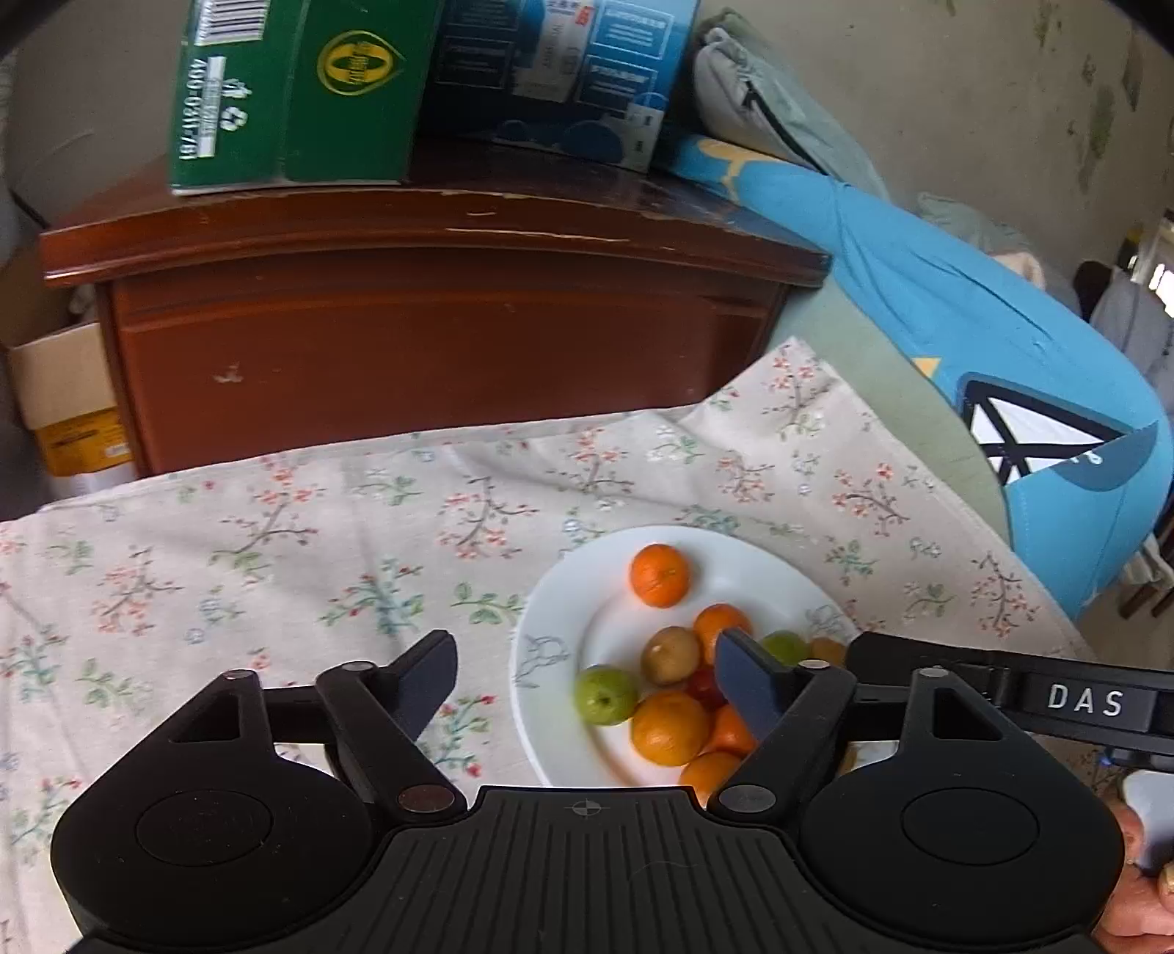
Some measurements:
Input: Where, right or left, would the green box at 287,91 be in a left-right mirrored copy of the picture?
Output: right
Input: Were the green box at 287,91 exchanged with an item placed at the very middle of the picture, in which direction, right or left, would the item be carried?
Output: left
